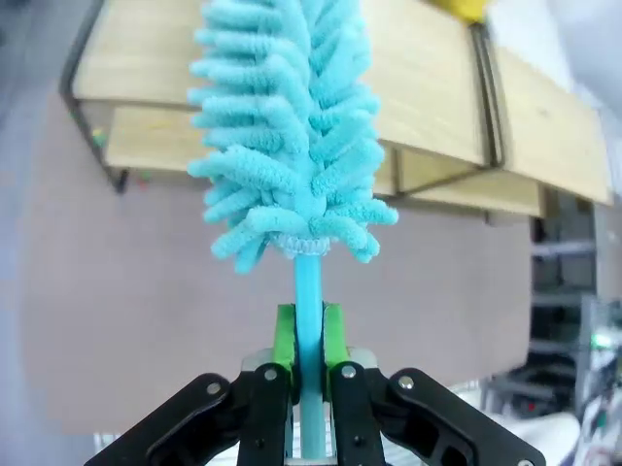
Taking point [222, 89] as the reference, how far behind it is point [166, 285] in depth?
40.8 cm

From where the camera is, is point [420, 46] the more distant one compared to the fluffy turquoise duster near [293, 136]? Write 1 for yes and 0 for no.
1

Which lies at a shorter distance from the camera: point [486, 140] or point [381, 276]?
Point [486, 140]

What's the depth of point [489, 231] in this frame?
81.3 cm

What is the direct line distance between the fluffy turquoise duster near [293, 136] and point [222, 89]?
3.5 cm

